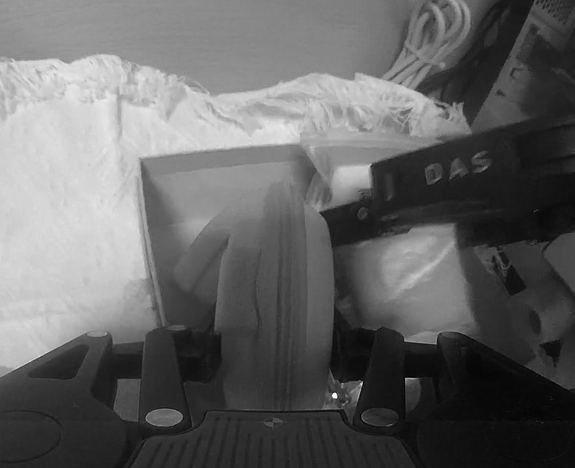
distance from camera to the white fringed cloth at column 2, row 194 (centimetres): 19.5
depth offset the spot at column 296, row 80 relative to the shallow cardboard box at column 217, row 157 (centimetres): 5.9
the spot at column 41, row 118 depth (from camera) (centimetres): 20.9
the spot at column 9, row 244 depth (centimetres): 19.8
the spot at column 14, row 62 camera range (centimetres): 19.0
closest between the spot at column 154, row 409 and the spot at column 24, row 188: spot at column 154, row 409
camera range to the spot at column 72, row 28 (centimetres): 20.6
